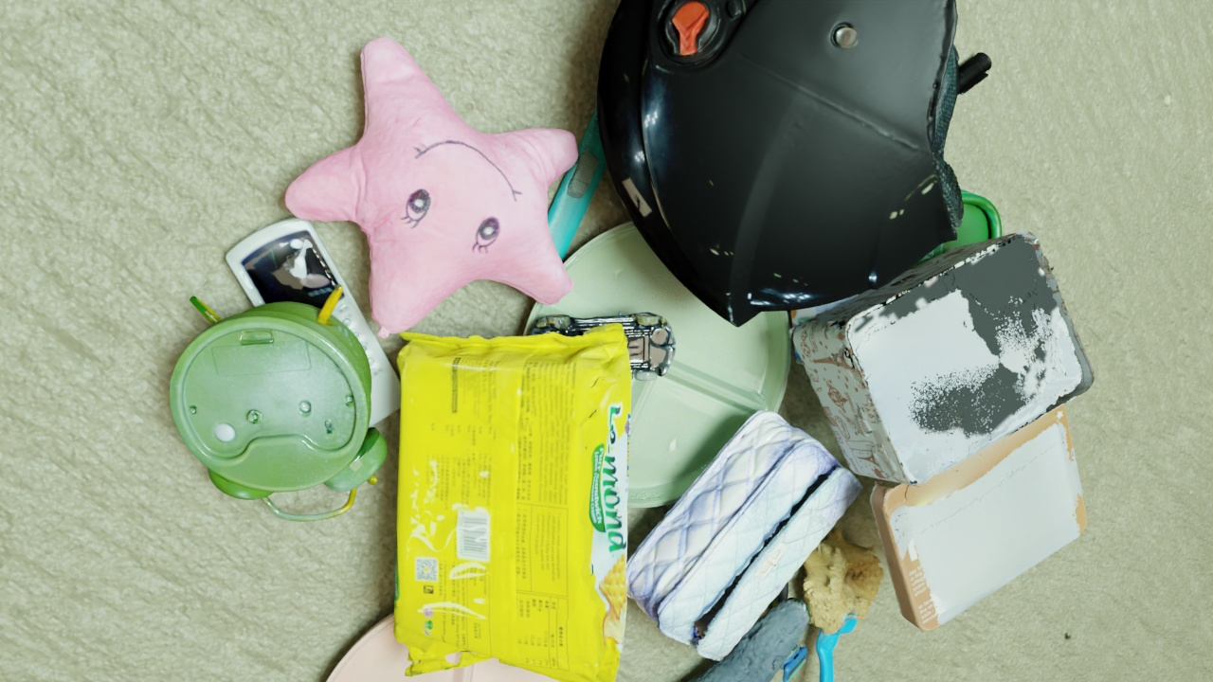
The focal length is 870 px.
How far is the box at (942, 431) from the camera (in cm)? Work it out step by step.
Opposite edges: (908, 269), (1030, 567)
Physical span parallel to the image plane ≈ 23.9 cm
Span in pixels = sqrt((1030 - 908)^2 + (567 - 269)^2) = 322 px
Depth = focal length * physical span / span in pixels = 870 * 23.9 / 322 = 64.6 cm
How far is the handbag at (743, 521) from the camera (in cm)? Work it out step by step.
Opposite edges: (822, 444), (660, 631)
Physical span parallel to the image plane ≈ 19.7 cm
Span in pixels = sqrt((822 - 660)^2 + (631 - 444)^2) = 247 px
Depth = focal length * physical span / span in pixels = 870 * 19.7 / 247 = 69.4 cm
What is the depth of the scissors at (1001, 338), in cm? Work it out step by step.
Opposite edges: (1005, 296), (979, 434)
Physical span parallel to the image plane ≈ 12.3 cm
Span in pixels = sqrt((1005 - 979)^2 + (434 - 296)^2) = 140 px
Depth = focal length * physical span / span in pixels = 870 * 12.3 / 140 = 76.4 cm
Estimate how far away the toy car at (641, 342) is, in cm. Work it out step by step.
Opposite edges: (528, 333), (671, 329)
Physical span parallel to the image plane ≈ 10.2 cm
Span in pixels = sqrt((671 - 528)^2 + (333 - 329)^2) = 143 px
Depth = focal length * physical span / span in pixels = 870 * 10.2 / 143 = 62.1 cm
